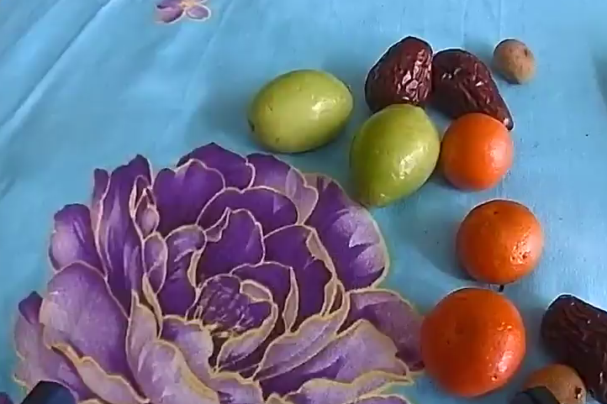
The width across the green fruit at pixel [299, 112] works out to 5.0 cm.
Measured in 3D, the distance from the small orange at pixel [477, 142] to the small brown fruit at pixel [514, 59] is 8.2 cm.
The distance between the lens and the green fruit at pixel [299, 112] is 22.9 cm.
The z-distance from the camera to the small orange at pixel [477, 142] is 21.1 cm.
